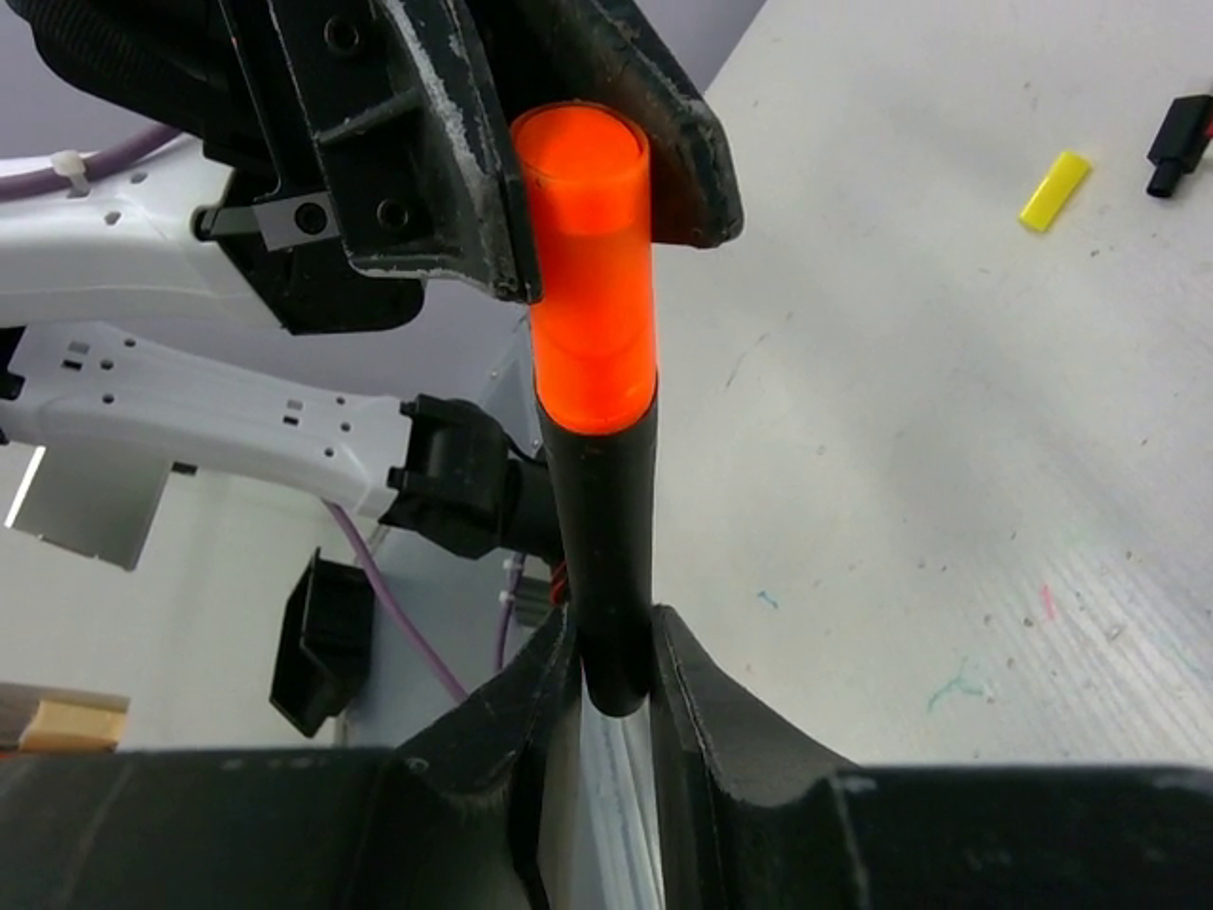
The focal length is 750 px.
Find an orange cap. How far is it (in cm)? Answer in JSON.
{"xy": [582, 156], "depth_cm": 7.6}
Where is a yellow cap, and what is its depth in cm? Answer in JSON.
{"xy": [1068, 171], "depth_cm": 29.7}
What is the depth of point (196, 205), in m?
0.256
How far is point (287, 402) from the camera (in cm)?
42.0
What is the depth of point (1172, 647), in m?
0.230
